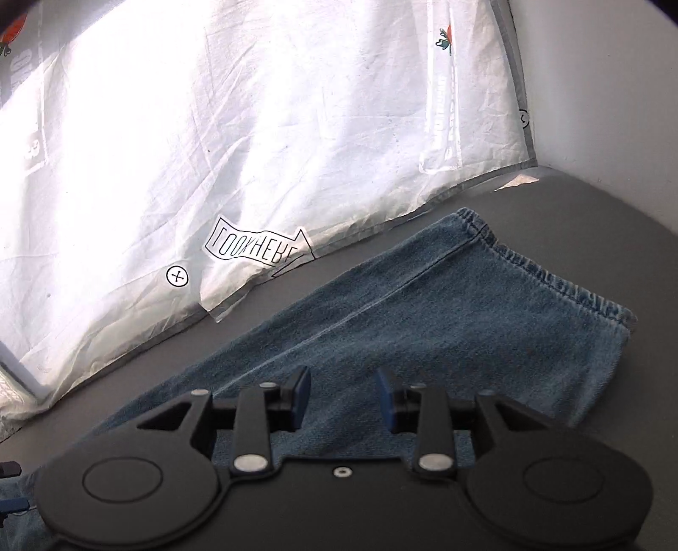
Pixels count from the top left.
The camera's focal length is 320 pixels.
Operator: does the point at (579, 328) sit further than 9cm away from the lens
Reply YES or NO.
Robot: YES
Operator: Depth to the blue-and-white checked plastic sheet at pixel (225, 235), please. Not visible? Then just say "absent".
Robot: absent
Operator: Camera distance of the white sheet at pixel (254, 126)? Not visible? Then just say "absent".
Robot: approximately 26.5cm
